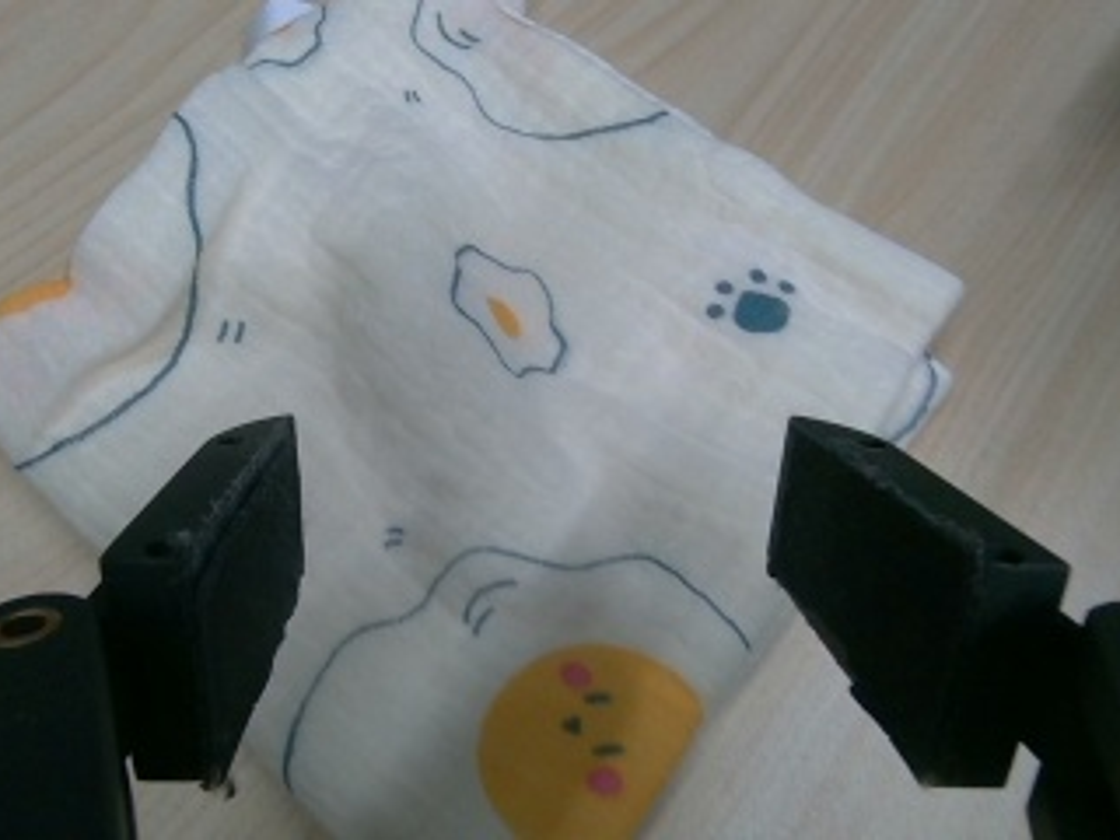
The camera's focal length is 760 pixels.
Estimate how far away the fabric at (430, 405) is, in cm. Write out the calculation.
True size ≈ 14.0 cm
Endpoints: (120, 188), (767, 642)
Apparent size = √((767 − 120)² + (642 − 188)²) = 790 px
Distance from the camera = focal length × true size / apparent size = 760 × 14.0 / 790 = 13.5 cm
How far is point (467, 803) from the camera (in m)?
0.115
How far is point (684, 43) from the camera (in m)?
0.200
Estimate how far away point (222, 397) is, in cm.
13.6
